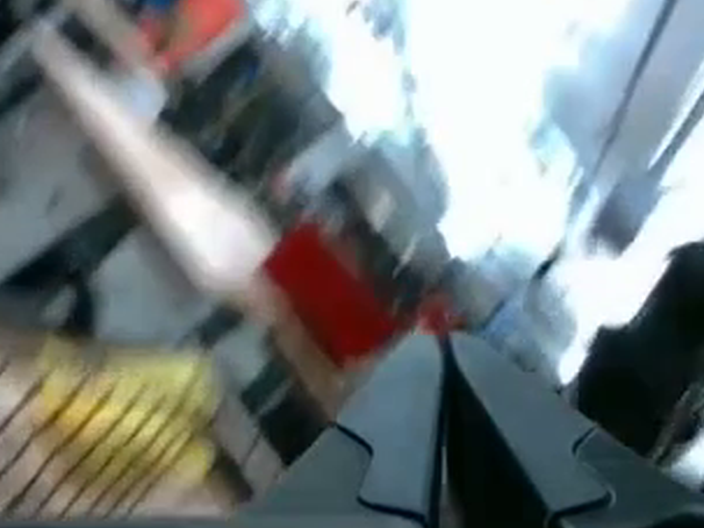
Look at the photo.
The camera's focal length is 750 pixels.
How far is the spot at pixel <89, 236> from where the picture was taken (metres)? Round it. 1.80
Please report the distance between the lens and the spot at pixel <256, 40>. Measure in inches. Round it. 200
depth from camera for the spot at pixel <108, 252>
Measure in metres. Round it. 1.79
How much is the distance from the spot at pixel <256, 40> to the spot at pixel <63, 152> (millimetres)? 1462
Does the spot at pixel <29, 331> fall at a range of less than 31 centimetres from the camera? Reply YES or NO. NO
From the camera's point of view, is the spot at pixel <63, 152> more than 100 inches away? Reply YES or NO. YES
